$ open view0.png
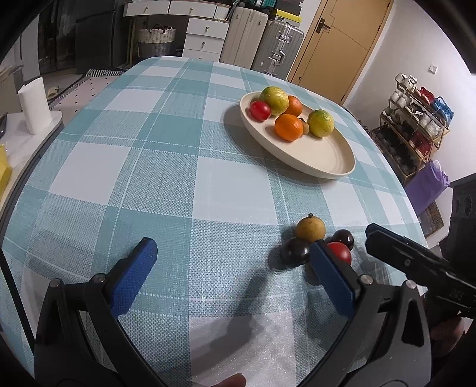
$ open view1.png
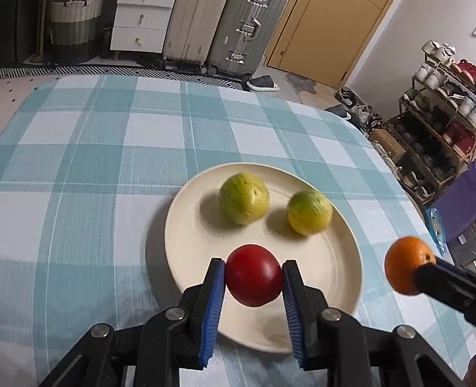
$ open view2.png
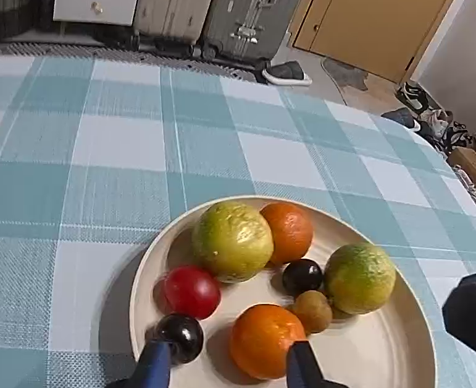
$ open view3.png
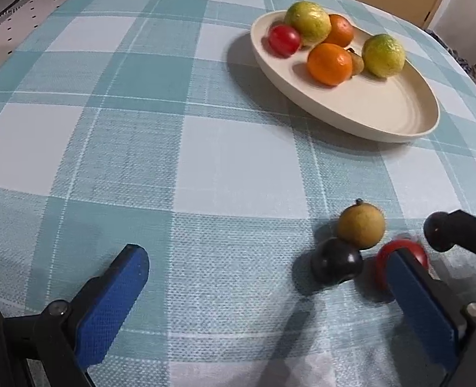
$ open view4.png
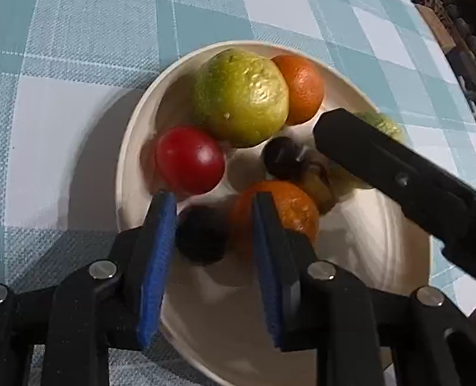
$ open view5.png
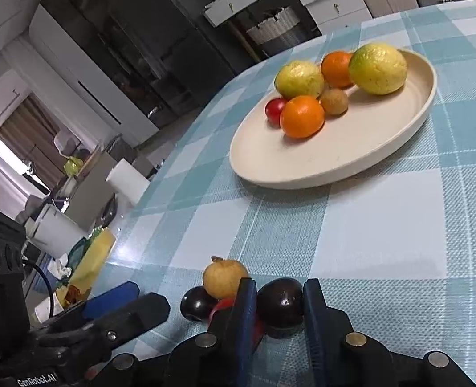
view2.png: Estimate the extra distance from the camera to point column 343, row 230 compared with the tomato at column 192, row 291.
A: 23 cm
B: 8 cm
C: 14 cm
B
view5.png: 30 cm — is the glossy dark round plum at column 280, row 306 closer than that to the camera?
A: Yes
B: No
A
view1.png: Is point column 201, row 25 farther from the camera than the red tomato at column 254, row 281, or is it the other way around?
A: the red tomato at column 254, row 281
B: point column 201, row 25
B
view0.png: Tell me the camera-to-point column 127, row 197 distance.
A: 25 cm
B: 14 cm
B
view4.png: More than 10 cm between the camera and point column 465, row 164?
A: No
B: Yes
B
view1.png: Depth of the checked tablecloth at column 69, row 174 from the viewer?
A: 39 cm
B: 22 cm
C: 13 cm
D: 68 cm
B
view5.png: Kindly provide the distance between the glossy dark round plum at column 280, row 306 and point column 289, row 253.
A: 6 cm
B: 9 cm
A
